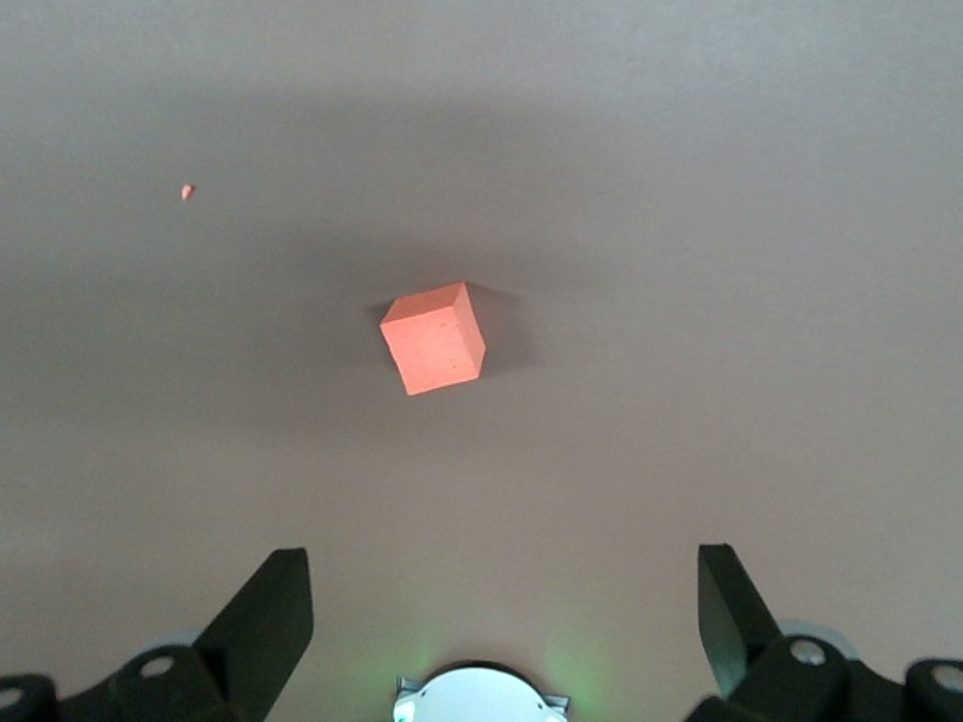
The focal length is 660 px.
up or down, end-effector frame, gripper line to the orange block, how far -> up by 1.2cm
What lateral correction lines the TCP up with the orange block? -> left by 7.4cm
What is the projected distance from the fingertips to the orange block along the approach direction? -> 33.0cm
